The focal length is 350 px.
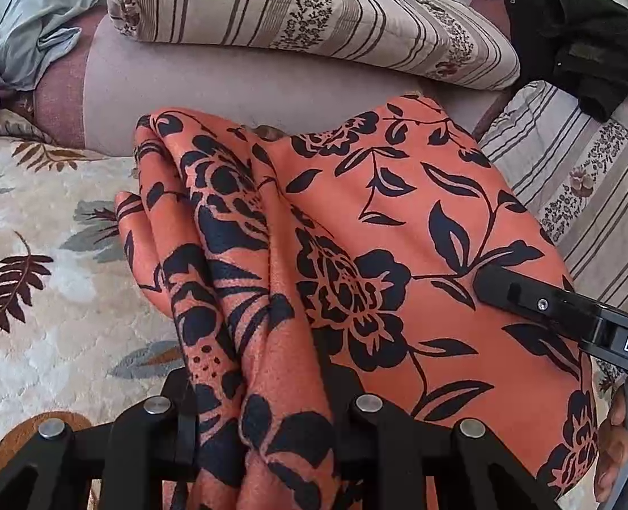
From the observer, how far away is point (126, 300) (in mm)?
266

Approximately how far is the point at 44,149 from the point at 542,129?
0.869 m

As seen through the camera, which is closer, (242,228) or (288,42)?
(242,228)

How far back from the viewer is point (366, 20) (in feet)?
1.332

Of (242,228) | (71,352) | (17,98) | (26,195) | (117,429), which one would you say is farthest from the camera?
(17,98)

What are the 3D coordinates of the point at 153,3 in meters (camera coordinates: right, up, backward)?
(-0.182, 0.312, -0.311)

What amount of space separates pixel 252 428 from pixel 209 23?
47.0 cm

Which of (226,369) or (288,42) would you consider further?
(288,42)

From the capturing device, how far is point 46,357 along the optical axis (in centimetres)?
19.9

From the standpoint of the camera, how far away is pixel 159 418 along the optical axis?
67mm

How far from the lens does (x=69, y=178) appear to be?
35.0cm

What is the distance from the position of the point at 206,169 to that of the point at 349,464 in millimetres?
95

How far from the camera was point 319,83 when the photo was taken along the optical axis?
528 mm

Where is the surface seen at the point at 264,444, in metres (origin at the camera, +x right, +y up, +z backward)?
(-0.009, -0.039, -0.063)

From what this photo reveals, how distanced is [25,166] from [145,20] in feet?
0.828

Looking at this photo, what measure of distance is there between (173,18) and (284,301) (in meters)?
0.441

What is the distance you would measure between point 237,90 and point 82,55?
0.248 metres

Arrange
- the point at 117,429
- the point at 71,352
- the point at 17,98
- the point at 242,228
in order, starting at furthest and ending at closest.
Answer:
the point at 17,98 > the point at 71,352 > the point at 242,228 > the point at 117,429

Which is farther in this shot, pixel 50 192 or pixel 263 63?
pixel 263 63

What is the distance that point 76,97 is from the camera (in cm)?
37.4

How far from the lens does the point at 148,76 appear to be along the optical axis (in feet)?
1.342

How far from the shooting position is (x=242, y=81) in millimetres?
476

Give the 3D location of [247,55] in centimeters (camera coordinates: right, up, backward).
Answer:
(-9.0, 30.2, -45.8)
